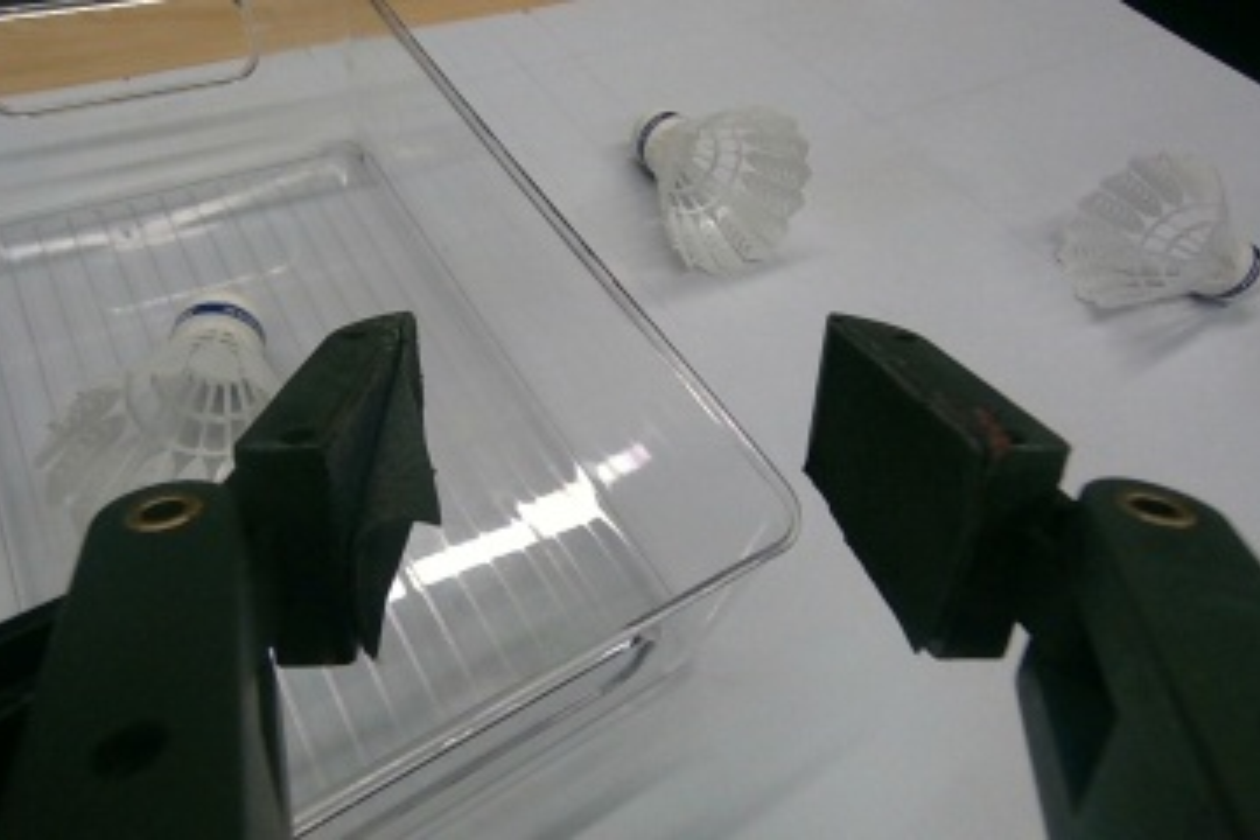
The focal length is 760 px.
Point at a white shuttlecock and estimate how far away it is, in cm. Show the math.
Location: (722, 159)
Edges: (720, 114), (727, 271)
Size in pixels = √((727 − 720)² + (271 − 114)²) = 157 px
Real size ≈ 6.0 cm
Distance = focal length × real size ÷ size in pixels = 760 × 6.0 ÷ 157 = 29.0 cm
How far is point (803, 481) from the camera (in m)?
0.247
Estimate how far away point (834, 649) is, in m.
0.213
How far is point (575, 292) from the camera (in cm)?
19.6
